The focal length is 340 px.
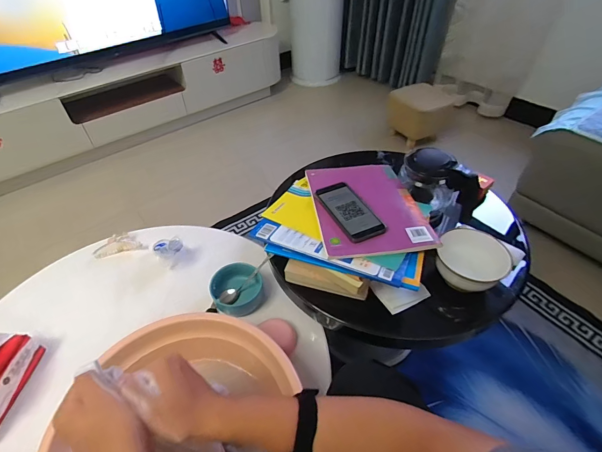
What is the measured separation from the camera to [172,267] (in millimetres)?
826

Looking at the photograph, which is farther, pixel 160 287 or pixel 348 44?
pixel 348 44

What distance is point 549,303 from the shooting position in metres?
1.222

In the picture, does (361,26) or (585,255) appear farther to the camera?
(361,26)

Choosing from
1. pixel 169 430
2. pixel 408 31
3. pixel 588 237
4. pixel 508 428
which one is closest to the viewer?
pixel 169 430

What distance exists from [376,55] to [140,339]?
96.07 inches

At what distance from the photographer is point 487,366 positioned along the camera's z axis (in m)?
1.062

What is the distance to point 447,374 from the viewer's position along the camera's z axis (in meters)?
1.034

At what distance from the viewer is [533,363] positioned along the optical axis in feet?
3.489

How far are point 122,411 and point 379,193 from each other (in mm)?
588

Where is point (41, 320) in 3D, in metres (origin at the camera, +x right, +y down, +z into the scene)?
(-0.565, 0.205, 0.707)

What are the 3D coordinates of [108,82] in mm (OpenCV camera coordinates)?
(-1021, -761, 1735)

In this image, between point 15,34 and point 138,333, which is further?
point 15,34

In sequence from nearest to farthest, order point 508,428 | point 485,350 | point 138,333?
1. point 138,333
2. point 508,428
3. point 485,350

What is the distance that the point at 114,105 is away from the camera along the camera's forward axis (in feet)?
5.917

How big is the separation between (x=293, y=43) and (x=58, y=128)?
1.673 metres

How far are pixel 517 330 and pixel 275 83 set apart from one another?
79.19 inches

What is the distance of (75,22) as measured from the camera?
1.618 m

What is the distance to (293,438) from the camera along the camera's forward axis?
361mm

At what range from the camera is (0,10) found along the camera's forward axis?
4.669 feet

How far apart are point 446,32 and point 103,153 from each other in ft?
6.730

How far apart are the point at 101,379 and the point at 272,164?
2.059 m

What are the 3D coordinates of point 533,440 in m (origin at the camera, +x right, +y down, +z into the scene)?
(0.609, 0.564, 0.918)
